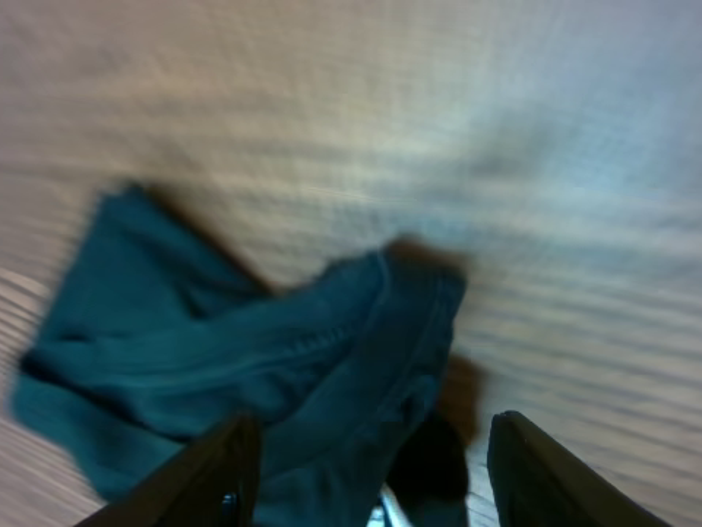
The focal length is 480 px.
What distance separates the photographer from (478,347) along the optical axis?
188 millimetres

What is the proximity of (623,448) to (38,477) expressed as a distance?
29.2cm

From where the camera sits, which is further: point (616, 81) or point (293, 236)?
point (293, 236)

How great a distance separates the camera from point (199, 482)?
0.066 metres

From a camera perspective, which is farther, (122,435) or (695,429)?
(122,435)

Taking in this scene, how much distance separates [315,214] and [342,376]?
0.069m

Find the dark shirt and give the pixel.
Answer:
(246, 365)

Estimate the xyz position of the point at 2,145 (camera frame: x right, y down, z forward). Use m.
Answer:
(-0.177, -0.060, 0.248)

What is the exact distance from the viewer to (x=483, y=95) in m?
0.177

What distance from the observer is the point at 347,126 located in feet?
0.637

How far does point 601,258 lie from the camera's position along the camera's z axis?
171 mm

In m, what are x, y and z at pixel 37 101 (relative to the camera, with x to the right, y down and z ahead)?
(-0.154, -0.080, 0.238)

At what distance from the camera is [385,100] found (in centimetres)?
18.9

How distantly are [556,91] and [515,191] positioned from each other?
3.9 cm

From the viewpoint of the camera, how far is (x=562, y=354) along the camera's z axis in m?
0.179

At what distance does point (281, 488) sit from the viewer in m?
0.163

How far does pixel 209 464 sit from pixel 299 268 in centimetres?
13.9

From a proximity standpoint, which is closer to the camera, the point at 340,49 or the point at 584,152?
the point at 584,152
